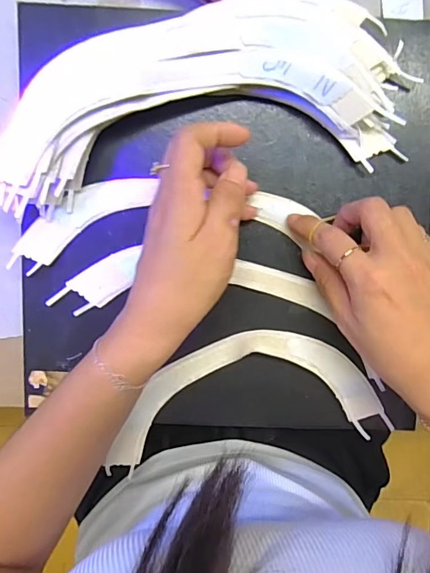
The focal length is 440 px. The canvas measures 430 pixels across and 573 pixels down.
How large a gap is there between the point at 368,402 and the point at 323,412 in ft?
0.116

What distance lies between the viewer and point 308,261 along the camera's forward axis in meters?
0.308

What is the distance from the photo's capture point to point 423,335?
0.853ft

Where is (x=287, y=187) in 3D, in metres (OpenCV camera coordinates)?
(0.054, -0.073, 0.320)

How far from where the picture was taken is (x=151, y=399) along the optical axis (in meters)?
0.343

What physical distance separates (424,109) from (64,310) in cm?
30.3

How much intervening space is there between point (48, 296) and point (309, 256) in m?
0.197

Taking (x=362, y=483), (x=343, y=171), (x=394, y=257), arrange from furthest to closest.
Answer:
(x=362, y=483) → (x=343, y=171) → (x=394, y=257)

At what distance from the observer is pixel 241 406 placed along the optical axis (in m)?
0.346

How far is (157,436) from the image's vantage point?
387mm

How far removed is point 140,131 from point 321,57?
13.5 centimetres

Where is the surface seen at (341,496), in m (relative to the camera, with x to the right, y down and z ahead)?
(0.103, 0.171, 0.354)

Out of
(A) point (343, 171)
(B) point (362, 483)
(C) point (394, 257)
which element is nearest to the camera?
(C) point (394, 257)

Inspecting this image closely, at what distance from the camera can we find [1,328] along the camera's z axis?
1.198ft

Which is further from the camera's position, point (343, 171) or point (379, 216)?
point (343, 171)

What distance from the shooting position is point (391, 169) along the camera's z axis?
0.314 meters

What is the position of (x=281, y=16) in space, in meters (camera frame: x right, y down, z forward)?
(0.043, -0.176, 0.281)

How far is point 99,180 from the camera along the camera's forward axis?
32.8 centimetres

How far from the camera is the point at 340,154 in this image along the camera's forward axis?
315 mm

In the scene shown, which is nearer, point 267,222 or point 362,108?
point 362,108

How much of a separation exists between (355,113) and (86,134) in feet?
0.594

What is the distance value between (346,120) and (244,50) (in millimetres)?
82
